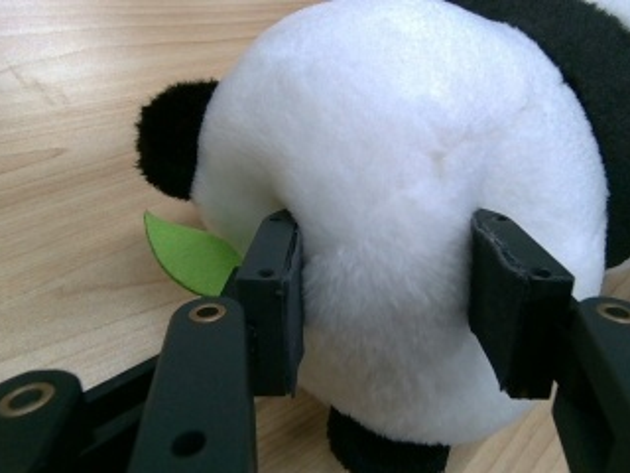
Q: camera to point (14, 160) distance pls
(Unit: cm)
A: around 16.6 centimetres
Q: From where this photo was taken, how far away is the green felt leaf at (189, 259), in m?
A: around 0.151 metres
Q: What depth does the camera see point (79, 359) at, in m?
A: around 0.137 metres
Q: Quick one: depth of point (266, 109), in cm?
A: around 9.3 centimetres
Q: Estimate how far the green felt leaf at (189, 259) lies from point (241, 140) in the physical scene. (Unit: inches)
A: around 2.6 inches
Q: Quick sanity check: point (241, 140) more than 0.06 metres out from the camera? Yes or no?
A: yes
